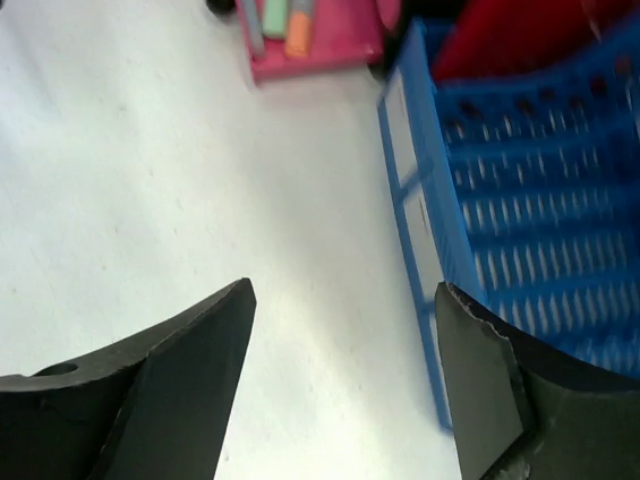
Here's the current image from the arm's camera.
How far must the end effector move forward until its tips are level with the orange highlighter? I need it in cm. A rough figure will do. 33 centimetres
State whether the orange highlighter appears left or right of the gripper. left
